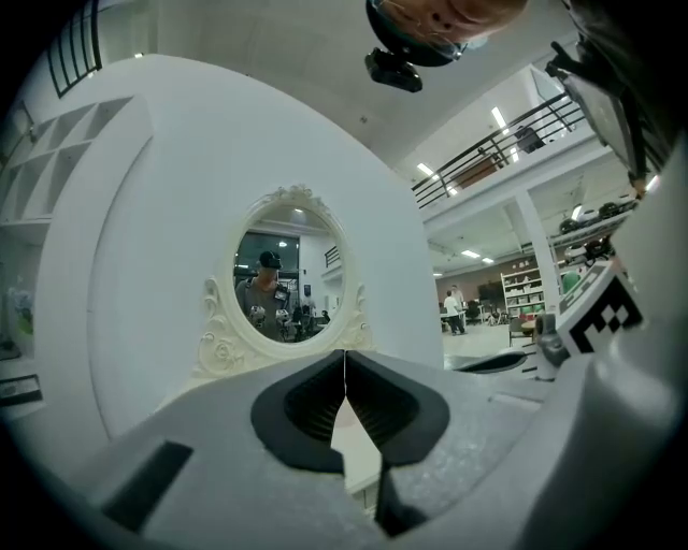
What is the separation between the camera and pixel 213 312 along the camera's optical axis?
0.42 metres

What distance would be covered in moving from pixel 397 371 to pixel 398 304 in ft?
2.73

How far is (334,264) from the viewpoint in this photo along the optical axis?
0.74 meters

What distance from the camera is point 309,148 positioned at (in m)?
0.79

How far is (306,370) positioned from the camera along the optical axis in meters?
0.08

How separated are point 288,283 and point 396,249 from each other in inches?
26.30

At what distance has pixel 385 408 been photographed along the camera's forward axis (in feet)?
0.23

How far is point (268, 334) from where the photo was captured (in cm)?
52.5

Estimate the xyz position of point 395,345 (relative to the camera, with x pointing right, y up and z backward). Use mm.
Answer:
(266, -375, -772)

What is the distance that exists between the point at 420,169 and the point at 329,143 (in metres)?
4.59

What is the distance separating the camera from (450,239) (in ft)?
12.82

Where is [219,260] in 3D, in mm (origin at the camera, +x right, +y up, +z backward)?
(-416, 41, -469)

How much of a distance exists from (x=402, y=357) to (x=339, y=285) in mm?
524

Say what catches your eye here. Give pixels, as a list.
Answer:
- mirror [283, 280]

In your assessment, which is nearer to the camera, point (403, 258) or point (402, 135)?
point (403, 258)

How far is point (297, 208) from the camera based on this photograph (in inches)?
27.13

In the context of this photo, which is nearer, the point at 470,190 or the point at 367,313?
the point at 367,313

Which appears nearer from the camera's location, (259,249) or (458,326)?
(259,249)
